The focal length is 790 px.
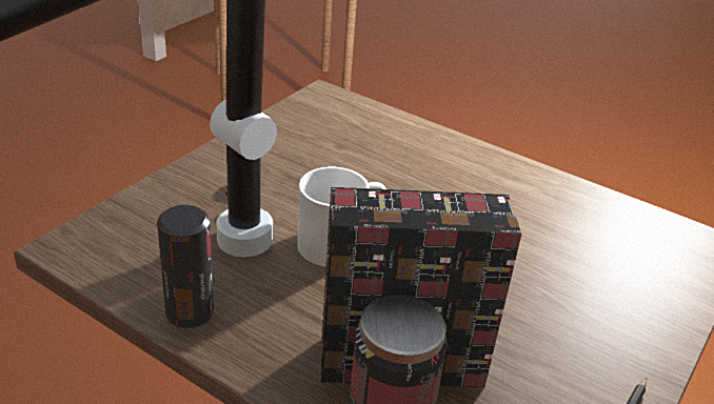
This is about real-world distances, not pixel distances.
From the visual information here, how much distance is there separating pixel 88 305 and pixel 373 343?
0.386 metres

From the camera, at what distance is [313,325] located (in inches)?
34.62

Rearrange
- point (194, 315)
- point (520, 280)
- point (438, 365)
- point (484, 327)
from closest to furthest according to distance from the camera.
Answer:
point (438, 365)
point (484, 327)
point (194, 315)
point (520, 280)

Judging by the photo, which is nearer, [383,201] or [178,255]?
[383,201]

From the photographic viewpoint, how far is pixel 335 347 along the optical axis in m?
0.784

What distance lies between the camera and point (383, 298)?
2.370ft

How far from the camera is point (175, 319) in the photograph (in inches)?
33.55

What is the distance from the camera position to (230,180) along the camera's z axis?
0.921 meters

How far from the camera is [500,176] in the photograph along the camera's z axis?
3.803ft

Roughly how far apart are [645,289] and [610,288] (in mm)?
43

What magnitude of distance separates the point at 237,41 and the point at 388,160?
40.7 cm

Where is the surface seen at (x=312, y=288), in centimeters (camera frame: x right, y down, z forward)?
(-5.3, 10.2, 92.9)

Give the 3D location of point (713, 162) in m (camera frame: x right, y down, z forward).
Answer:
(1.128, -0.125, 2.528)

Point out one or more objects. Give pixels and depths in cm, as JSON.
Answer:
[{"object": "jar", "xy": [396, 372], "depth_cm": 67.8}, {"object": "box", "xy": [422, 263], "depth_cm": 72.4}, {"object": "can", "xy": [185, 265], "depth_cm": 80.6}]

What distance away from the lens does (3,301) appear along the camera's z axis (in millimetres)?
1791

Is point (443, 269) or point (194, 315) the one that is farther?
point (194, 315)

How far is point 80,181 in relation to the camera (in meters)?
2.199

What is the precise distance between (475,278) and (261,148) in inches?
11.73
